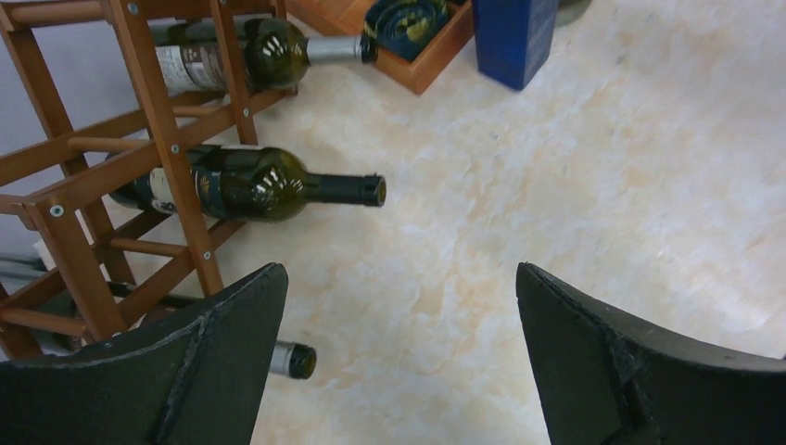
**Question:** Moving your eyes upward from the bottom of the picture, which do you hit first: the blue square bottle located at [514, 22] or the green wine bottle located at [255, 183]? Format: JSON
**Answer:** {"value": "the green wine bottle"}

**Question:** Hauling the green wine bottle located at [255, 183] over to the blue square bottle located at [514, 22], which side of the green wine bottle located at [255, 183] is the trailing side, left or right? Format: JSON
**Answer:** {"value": "left"}

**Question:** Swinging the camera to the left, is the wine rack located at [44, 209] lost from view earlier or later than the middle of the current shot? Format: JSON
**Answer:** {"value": "later"}

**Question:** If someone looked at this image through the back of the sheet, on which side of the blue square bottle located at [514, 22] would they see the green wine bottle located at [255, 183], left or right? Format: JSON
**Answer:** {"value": "right"}

